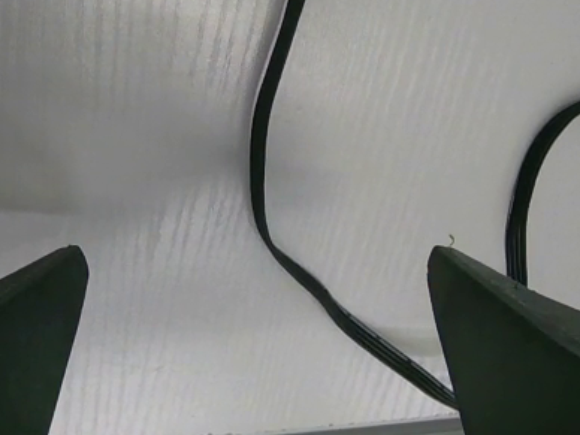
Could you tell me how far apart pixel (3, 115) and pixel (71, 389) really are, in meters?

0.087 m

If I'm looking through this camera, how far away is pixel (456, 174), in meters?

0.213 m

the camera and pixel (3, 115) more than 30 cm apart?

no

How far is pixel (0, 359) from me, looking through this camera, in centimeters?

10.1 cm

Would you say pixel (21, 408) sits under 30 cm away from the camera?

yes

